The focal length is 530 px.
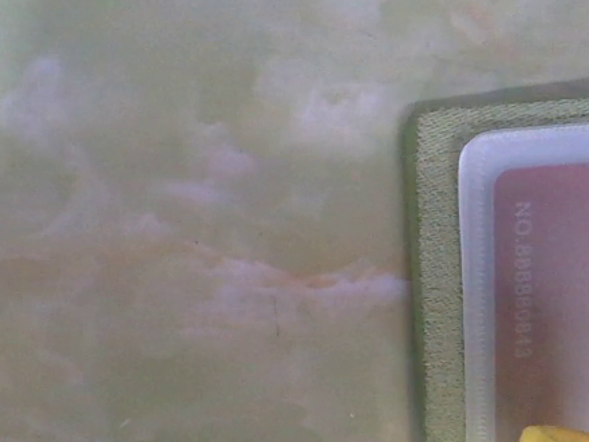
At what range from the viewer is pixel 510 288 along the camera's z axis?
0.099 m

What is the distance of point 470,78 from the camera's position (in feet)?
0.315

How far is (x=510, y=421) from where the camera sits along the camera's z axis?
10.0 cm

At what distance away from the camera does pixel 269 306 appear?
9.2cm

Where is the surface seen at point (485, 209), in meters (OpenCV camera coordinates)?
(0.034, -0.002, 0.097)

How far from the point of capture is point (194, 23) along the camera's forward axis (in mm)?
88

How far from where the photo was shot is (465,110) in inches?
3.79

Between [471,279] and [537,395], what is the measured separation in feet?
0.086

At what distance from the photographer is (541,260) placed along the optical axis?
3.94 inches

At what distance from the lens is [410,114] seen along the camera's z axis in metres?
0.095

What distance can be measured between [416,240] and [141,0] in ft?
0.203

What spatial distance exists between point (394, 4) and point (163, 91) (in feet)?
0.137

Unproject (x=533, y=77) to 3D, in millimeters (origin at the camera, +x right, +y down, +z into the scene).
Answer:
(42, -25, 98)

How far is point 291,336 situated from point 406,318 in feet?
0.070

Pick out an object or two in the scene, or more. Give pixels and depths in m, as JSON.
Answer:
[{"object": "red card", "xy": [580, 310], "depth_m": 0.102}, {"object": "translucent sleeve", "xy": [479, 336], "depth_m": 0.099}]
